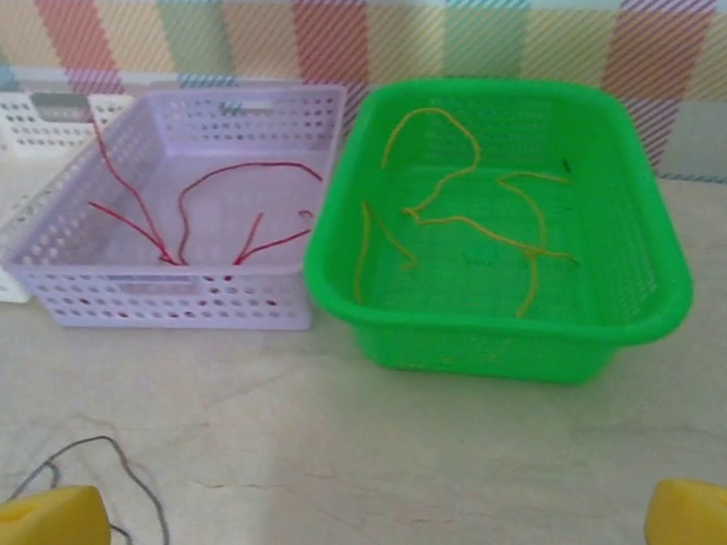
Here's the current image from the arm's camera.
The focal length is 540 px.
**Question:** Suppose the lens faces north horizontally: is the white basket at (2, 147) more to the east or west of the image centre?
A: east
B: west
**Answer:** B

**Question:** Trimming one side off the image so that the part of the green basket at (630, 234) is cut out, which side goes, the right or left?
A: left
B: right
**Answer:** B

